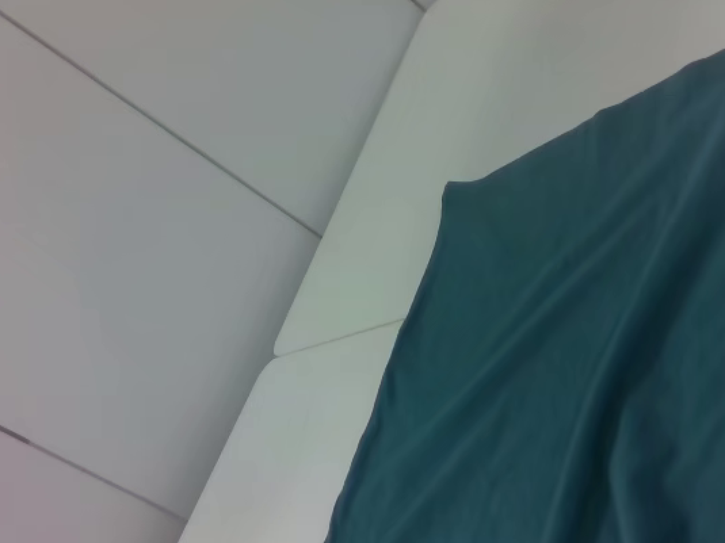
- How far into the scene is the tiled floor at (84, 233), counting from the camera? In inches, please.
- about 37.3 in
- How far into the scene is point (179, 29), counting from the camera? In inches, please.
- about 40.6 in
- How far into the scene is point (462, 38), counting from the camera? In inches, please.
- about 40.2 in
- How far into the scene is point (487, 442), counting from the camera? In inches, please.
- about 21.0 in
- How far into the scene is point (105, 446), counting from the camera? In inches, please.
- about 36.5 in
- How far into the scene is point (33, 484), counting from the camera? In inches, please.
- about 35.1 in
